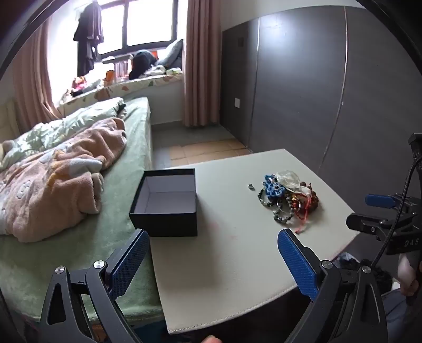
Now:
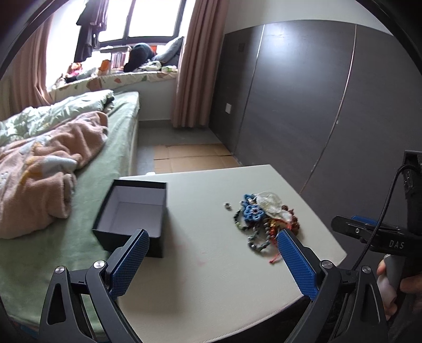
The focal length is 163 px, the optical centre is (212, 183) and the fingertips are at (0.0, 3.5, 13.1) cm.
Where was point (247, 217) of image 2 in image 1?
[270, 194]
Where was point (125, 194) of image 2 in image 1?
[156, 184]
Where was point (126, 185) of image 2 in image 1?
[156, 174]
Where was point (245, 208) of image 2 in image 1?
[267, 186]
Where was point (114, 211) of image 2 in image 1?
[146, 201]
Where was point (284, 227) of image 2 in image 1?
[304, 200]
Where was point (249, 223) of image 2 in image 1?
[272, 199]
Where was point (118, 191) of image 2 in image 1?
[149, 182]
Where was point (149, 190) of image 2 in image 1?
[179, 177]
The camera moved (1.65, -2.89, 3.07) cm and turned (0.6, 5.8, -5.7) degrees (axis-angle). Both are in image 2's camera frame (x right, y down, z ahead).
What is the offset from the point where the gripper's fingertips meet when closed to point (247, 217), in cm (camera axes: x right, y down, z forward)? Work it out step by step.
Match in image 1: (270, 194)
Lens distortion: small
Without the rotation = (270, 194) rotated by (-0.6, -5.8, 5.7) degrees = (251, 200)
Parallax in y = 200 - 217 = -17 px
Pixels from centre = 200 - 183 = 17 px
Depth = (focal length * move down - pixels from centre * move ahead) / parallax = (163 * (-2.89) - 17 * 3.07) / (-17) = (-471.07 - 52.19) / (-17) = -523.26 / (-17) = 30.8 cm
Right of the camera ≈ 6.8 cm
Down from the camera ≈ 6.6 cm
Offset = (right, down, depth) - fingertips = (6.8, 6.6, 30.8) - (0.0, 3.5, 13.1) = (6.8, 3.1, 17.7) cm
Would the fingertips close on that exact spot? no
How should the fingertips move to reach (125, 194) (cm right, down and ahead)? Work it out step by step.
Match in image 1: (156, 184)
Lens distortion: too large to triangulate
Depth by eye ≈ 27.6 cm
Right of the camera ≈ -16.3 cm
Down from the camera ≈ 2.0 cm
Offset = (right, down, depth) - fingertips = (-16.3, 2.0, 27.6) - (0.0, 3.5, 13.1) = (-16.3, -1.5, 14.5) cm
Would the fingertips close on that exact spot? no
